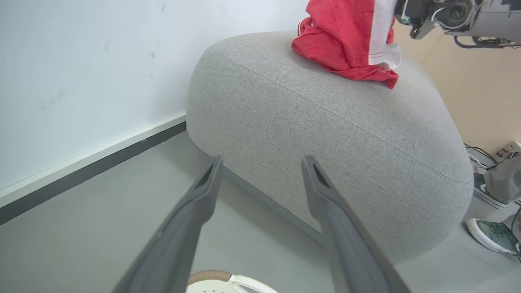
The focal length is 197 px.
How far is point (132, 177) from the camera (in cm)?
47.2
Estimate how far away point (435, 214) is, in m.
0.275
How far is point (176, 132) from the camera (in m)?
0.588
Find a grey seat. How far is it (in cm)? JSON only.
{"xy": [326, 122], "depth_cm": 30.2}
